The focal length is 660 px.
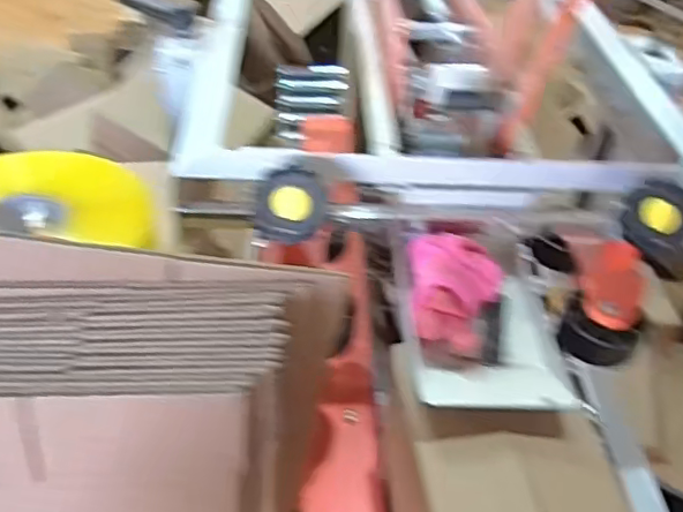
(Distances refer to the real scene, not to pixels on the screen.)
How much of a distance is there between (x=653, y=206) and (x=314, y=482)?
1.353 ft

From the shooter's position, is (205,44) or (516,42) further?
(516,42)

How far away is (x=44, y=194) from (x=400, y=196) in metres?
0.348

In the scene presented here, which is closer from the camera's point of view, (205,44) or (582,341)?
(582,341)

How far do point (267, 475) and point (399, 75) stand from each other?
48.8 cm

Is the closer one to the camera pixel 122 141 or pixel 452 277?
pixel 452 277

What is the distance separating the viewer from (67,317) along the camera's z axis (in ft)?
1.613

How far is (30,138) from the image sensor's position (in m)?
1.452

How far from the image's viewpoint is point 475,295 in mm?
579

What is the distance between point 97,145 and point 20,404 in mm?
966

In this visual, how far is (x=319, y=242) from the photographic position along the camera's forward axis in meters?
0.659

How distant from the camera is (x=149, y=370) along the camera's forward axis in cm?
46.1

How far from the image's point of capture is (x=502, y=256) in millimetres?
659

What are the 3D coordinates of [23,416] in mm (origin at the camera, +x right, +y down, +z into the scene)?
(-219, 111, 455)

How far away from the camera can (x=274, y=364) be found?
1.529 ft

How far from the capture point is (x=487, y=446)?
0.503m

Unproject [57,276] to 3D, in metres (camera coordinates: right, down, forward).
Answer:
(-0.227, 0.016, 0.527)

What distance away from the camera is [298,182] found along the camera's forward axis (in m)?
0.566

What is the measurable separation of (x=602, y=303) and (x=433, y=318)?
0.601 feet

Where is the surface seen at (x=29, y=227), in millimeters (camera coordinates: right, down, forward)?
(-300, -27, 637)

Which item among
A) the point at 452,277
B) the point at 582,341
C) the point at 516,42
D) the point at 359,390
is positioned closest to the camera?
the point at 452,277

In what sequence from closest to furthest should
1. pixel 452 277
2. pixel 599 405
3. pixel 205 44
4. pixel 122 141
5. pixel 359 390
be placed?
pixel 452 277 < pixel 359 390 < pixel 205 44 < pixel 599 405 < pixel 122 141

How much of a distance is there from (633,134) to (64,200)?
0.738 metres
